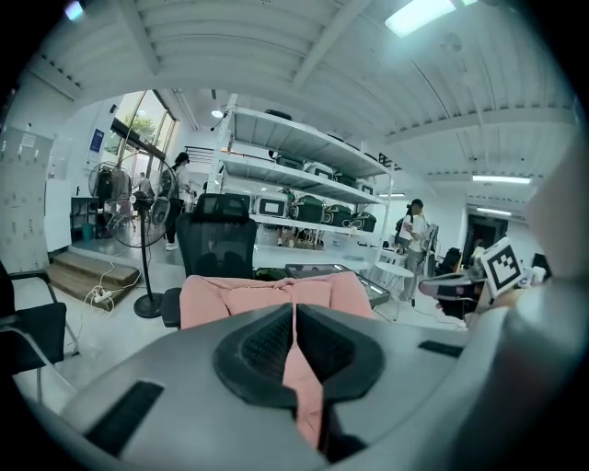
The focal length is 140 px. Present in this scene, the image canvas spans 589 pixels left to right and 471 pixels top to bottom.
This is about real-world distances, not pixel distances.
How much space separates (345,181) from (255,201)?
3.441 ft

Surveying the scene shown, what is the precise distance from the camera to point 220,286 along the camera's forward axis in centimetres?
36.9

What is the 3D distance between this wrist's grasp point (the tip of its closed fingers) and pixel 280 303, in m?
0.339

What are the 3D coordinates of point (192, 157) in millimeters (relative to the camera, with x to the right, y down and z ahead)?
(-5004, -3815, 5488)

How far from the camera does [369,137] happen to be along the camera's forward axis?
6.530 ft

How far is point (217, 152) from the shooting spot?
2.839ft

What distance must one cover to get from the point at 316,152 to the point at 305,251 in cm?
122.2

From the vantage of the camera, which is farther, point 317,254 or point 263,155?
point 263,155

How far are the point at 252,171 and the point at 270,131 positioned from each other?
0.444m

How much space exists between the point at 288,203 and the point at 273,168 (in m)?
0.391

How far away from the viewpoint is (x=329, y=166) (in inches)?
71.88

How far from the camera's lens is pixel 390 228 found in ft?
15.666

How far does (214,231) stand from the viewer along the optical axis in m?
0.809

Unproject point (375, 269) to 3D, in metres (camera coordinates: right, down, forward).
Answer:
(1.119, 0.472, 1.715)

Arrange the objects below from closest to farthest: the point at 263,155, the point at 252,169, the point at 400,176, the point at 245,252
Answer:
the point at 245,252 → the point at 252,169 → the point at 400,176 → the point at 263,155

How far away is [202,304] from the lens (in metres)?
0.295

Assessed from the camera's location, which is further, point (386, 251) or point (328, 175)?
point (386, 251)

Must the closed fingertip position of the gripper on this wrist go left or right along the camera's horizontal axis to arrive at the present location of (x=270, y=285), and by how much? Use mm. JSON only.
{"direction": "left", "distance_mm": 88}

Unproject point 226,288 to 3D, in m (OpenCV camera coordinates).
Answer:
(-0.201, 0.162, 0.379)

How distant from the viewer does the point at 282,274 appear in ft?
3.460

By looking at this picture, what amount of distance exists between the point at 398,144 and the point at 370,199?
1.805 metres

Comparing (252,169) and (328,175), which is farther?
(328,175)

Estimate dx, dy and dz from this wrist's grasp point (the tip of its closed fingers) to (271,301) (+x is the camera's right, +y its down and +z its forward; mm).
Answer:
(-75, 151, 289)

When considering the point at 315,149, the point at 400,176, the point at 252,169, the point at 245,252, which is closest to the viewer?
the point at 245,252

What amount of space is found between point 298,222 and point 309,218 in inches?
9.24

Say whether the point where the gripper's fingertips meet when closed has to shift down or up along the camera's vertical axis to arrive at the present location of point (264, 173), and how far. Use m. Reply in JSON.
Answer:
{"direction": "up", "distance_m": 0.646}

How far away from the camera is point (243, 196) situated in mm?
1183
